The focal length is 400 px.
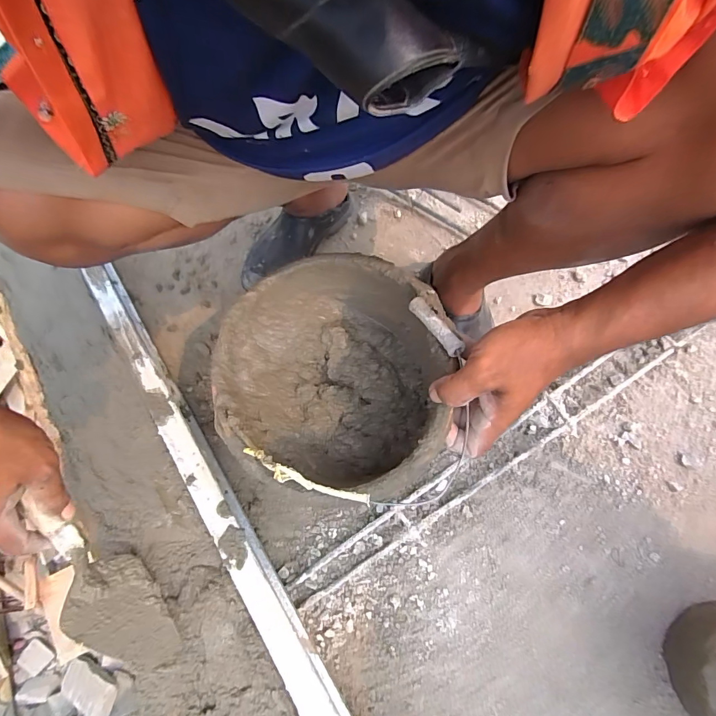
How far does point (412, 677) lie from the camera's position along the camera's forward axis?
46.9cm

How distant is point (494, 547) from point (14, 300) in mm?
788

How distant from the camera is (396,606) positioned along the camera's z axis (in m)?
0.496

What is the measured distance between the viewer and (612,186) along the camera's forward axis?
0.294 metres

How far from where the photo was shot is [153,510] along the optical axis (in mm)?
469

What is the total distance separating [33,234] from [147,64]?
0.241 m

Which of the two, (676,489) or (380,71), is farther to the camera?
(676,489)

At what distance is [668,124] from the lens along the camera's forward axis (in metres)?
0.251

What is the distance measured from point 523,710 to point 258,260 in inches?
28.56

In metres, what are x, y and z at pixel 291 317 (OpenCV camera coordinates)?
(-0.087, -0.050, 0.505)

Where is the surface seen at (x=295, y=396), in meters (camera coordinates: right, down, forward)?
(-0.083, 0.050, 0.501)

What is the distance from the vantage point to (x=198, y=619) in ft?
1.383

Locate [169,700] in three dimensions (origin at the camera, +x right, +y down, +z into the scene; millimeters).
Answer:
(-201, 364, 392)

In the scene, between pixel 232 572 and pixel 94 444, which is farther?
pixel 94 444

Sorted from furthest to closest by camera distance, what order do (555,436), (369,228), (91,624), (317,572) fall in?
(369,228), (555,436), (317,572), (91,624)

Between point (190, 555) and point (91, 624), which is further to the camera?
point (190, 555)

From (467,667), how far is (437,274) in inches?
21.40

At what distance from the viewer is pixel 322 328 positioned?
0.517 m

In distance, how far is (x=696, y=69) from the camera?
0.230 metres

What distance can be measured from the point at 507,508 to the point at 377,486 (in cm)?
29.9

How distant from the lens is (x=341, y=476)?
1.564ft

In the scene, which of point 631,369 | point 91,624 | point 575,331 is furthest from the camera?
point 631,369

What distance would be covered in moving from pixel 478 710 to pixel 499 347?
459 mm
